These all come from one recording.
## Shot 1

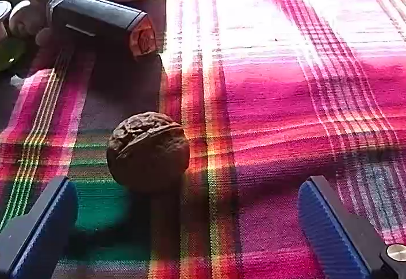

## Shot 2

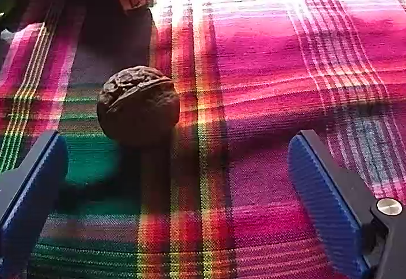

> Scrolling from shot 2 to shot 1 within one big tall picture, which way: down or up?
Up
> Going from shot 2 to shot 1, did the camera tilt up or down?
Up
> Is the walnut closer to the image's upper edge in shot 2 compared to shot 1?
Yes
